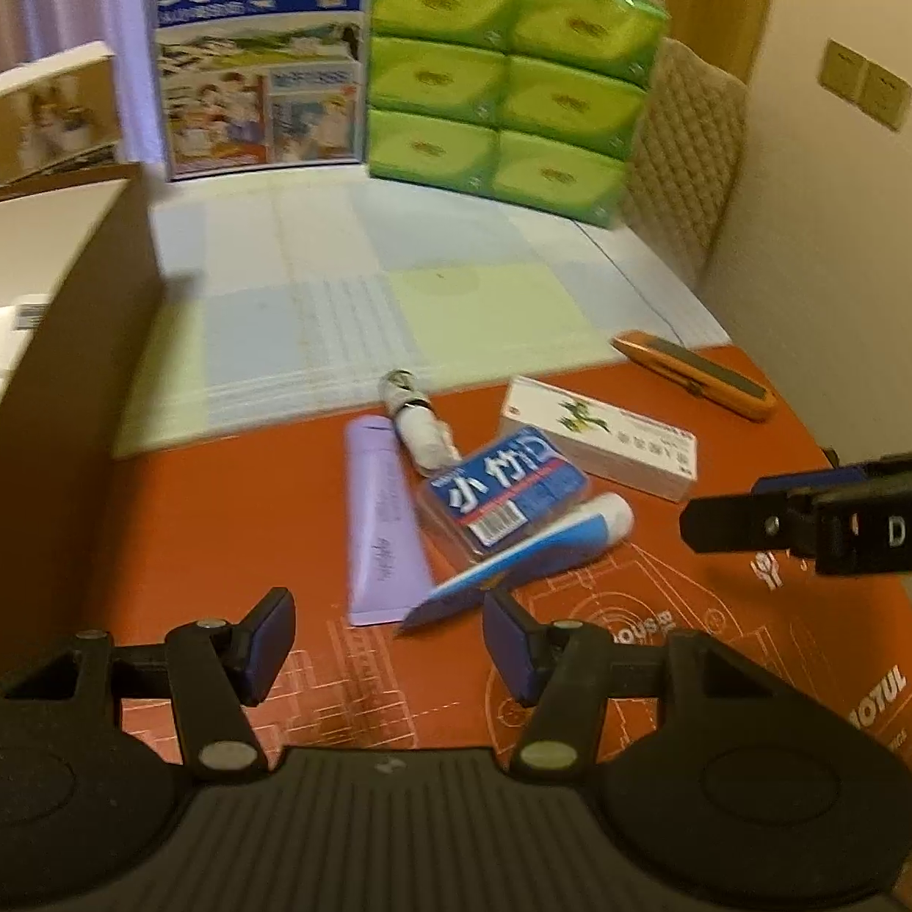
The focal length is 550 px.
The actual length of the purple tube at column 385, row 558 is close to 11.1 centimeters.
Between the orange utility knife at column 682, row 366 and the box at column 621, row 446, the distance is 12.2 centimeters.
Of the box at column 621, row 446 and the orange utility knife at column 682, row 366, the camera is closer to the box.
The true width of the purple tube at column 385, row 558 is 3.4 centimeters.
